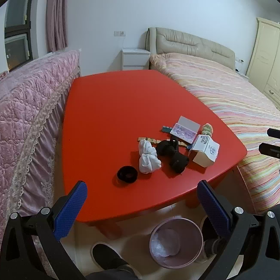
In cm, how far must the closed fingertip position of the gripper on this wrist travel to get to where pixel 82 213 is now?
15.2

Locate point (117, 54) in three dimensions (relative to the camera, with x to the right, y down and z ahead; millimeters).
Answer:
(-342, -1297, 1695)

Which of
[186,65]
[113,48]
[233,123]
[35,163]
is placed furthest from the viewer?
[113,48]

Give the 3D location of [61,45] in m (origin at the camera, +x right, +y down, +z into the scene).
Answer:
(-1.075, -1.308, 1.227)

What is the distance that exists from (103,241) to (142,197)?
0.500 m

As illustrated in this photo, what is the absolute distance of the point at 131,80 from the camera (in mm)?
615

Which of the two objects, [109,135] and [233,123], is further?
[233,123]

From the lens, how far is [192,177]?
259 millimetres

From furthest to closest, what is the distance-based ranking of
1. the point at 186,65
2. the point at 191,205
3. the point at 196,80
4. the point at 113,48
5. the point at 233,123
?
1. the point at 113,48
2. the point at 186,65
3. the point at 196,80
4. the point at 191,205
5. the point at 233,123

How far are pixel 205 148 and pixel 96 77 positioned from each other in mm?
646

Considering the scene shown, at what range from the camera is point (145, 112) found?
1.353 ft

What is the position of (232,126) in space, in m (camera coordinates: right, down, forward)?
(0.437, -0.070, 0.512)

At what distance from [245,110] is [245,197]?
60.5 cm

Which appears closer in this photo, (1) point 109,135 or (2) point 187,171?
(2) point 187,171

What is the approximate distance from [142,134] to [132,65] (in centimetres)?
153.7

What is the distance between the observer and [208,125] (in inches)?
13.23

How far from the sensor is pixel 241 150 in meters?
0.326

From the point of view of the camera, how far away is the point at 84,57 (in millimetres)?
1612

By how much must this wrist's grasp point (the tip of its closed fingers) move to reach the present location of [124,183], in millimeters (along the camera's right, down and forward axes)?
(-31, 42, 114)

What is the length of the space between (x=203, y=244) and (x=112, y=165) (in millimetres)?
594

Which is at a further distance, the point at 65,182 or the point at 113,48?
the point at 113,48

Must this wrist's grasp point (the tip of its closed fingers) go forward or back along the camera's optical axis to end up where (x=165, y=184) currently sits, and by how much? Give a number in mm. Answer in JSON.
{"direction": "forward", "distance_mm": 118}

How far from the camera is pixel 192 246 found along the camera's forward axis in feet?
1.262

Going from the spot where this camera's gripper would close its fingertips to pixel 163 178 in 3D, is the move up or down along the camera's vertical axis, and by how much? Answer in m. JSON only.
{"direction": "down", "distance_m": 0.036}

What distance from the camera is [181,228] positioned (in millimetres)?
475

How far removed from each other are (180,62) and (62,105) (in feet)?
4.339

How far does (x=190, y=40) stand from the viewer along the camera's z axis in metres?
1.442
